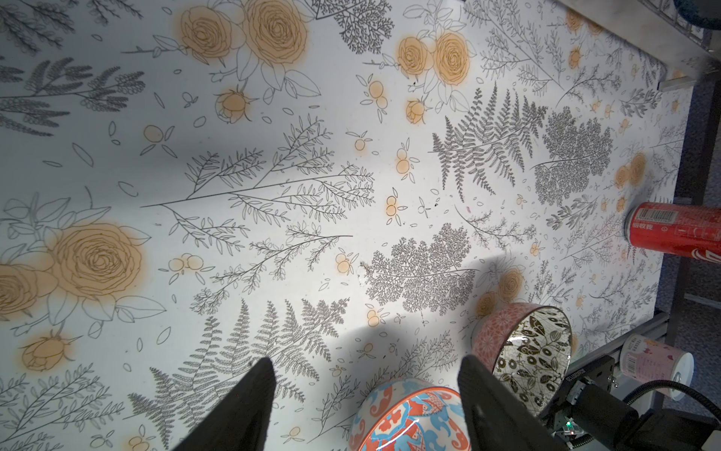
1. In three-dimensional space, how far apart are point <419, 419> and point <299, 394>?
12.8 cm
2. How far does the camera sit from point <644, 206>?
36.8 cm
3. Is point <317, 14> in front of point <419, 419>, as seen from the camera?
yes
4. I'd like the distance from the camera to point <299, 394>.
21.5 cm
5. camera to point <243, 271> distance pls
18.3 cm
